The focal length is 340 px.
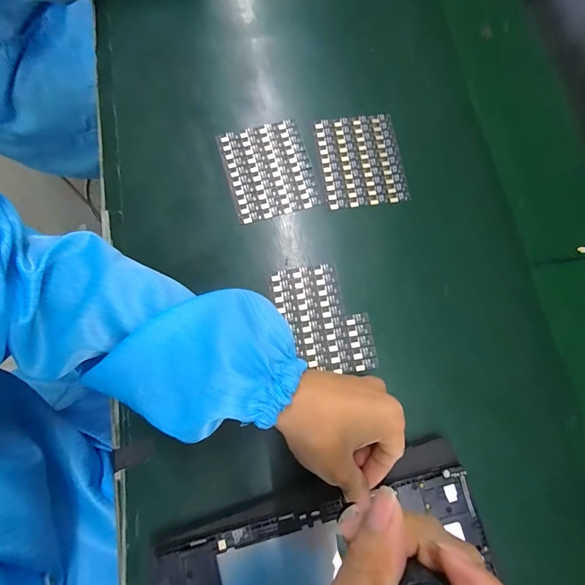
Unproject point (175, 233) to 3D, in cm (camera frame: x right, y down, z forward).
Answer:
(-10.9, -5.4, 31.5)

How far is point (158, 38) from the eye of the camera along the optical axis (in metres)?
0.363

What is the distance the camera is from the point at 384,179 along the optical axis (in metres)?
0.336

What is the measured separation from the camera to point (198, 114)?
13.34 inches

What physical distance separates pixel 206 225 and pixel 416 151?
29.5 centimetres

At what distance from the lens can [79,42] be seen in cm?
51.6

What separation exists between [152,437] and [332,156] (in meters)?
0.304

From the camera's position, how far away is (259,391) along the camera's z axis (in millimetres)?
210

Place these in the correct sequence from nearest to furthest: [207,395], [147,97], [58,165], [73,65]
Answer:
[207,395]
[147,97]
[73,65]
[58,165]

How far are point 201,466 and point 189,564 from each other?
6.3 centimetres

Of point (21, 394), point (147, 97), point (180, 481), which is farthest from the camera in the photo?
point (147, 97)

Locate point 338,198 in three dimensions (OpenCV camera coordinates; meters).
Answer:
(0.045, -0.091, 0.330)

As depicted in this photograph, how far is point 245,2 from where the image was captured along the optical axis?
381 mm

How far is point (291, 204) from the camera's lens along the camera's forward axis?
0.326 metres

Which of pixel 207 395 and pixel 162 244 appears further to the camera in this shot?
pixel 162 244

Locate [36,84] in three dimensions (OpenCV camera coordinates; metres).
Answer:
(-0.389, -0.315, 0.515)

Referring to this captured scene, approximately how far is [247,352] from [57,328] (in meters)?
0.134

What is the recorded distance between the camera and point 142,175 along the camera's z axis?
32.4cm

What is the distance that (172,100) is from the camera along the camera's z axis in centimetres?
34.3

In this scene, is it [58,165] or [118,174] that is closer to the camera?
[118,174]

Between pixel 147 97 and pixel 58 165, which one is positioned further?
pixel 58 165

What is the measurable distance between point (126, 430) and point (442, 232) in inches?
17.76

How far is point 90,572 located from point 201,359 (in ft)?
0.854
